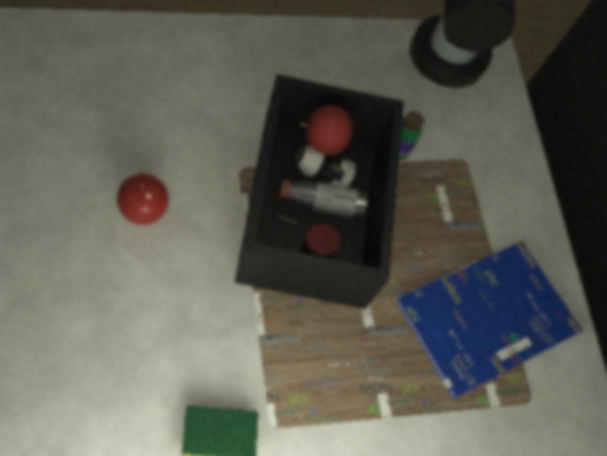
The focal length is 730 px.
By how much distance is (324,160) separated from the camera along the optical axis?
3.640 ft

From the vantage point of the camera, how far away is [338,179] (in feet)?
3.692

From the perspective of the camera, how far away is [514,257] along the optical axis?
116.9 centimetres

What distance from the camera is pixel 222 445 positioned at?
3.084 feet

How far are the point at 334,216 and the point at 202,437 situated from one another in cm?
40.1

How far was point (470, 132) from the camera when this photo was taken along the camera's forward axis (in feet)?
4.177

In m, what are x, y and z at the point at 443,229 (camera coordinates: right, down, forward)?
(0.222, 0.003, 1.178)

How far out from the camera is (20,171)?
3.548ft

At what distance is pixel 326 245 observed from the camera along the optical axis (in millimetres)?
1069

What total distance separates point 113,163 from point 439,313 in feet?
1.800

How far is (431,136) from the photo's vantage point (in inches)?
49.38

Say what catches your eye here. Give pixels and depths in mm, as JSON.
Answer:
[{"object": "book", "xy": [487, 317], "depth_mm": 1115}, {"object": "bottle", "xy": [324, 198], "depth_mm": 1110}]

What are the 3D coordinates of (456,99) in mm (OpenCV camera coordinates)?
(268, -225, 1299)
